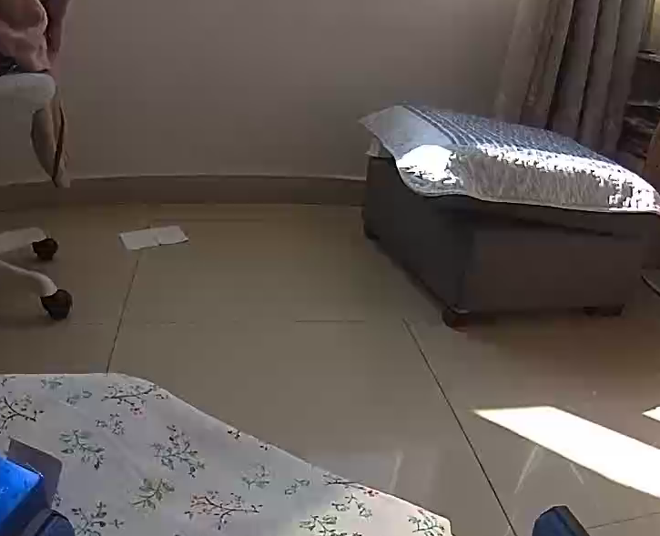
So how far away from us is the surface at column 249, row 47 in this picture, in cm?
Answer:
I'd say 160.1 centimeters.
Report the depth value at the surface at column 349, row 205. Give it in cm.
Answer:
181.9 centimeters.
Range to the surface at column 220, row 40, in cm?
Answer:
About 157.8 centimeters.
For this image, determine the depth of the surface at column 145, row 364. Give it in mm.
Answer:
Close to 946 millimeters.
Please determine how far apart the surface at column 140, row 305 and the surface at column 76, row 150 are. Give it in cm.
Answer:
Estimated: 79.3 centimeters.
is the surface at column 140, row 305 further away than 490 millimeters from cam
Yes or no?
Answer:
Yes.
